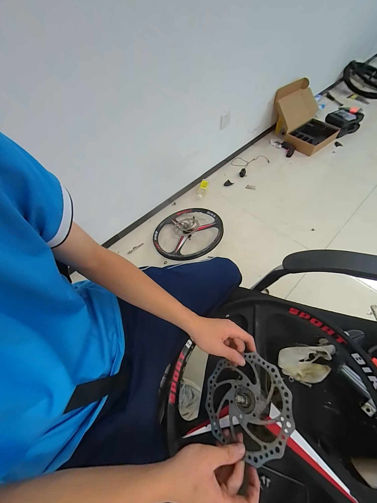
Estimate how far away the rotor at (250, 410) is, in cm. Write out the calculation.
Edges: (254, 352), (255, 468)
Physical size ~ 20.3 cm
Size in the image = sqrt((255 - 254)**2 + (468 - 352)**2) = 116 px
Focal length ~ 200 px
Depth = focal length * physical size / size in the image = 200 * 20.3 / 116 = 35.0 cm
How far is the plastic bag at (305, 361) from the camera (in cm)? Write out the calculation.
Edges: (277, 360), (332, 359)
Physical size ~ 11.6 cm
Size in the image = sqrt((332 - 277)**2 + (360 - 359)**2) = 55 px
Depth = focal length * physical size / size in the image = 200 * 11.6 / 55 = 42.2 cm
